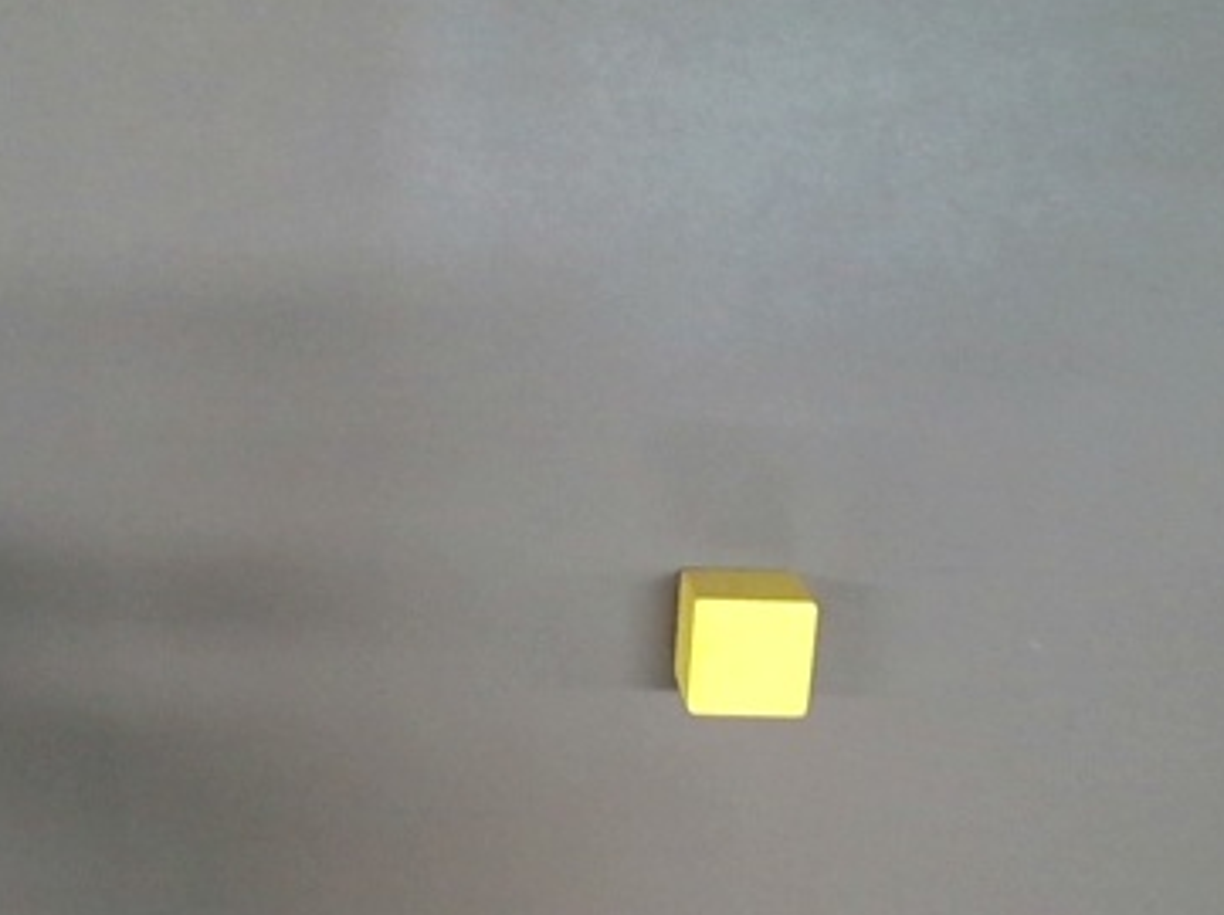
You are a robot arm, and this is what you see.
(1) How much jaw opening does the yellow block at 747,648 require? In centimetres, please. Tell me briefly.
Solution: The estimated width of the yellow block at 747,648 is 5.5 centimetres.
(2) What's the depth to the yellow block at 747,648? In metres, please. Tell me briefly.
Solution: From where the picture was taken, the yellow block at 747,648 is about 0.531 metres away.
